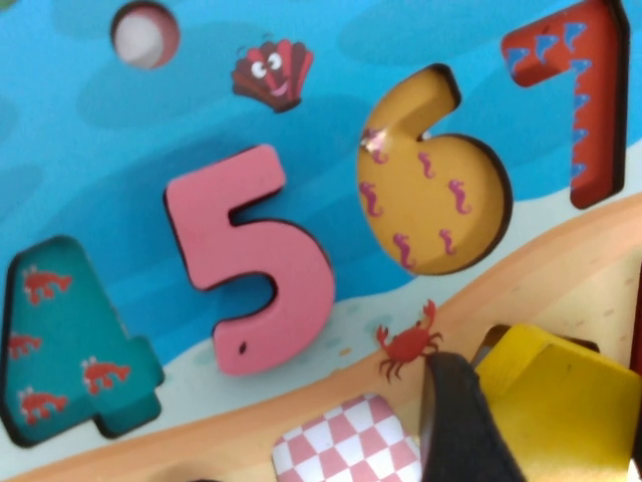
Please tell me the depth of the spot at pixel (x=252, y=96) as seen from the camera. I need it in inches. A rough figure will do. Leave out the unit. 4
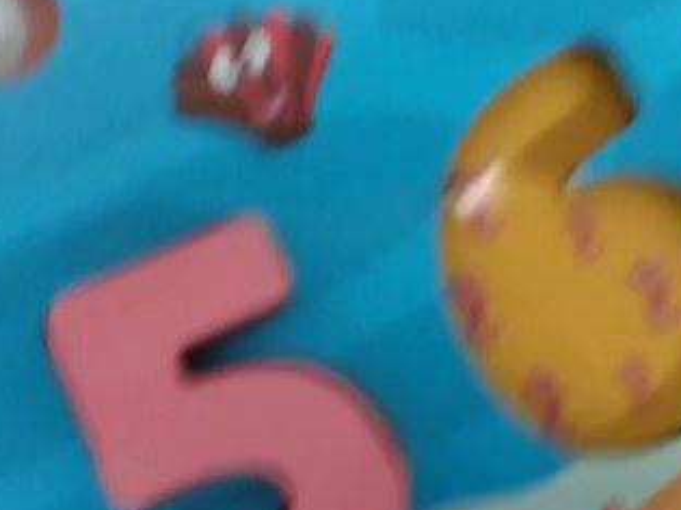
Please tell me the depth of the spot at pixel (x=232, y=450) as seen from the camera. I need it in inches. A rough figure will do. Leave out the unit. 4
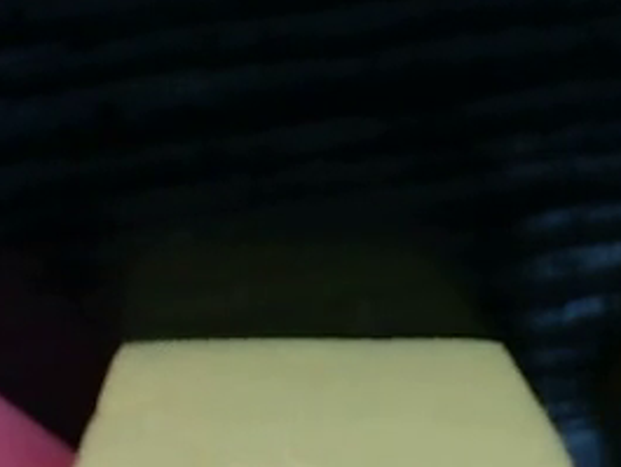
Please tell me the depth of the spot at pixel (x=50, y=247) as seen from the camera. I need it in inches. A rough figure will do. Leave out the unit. 5
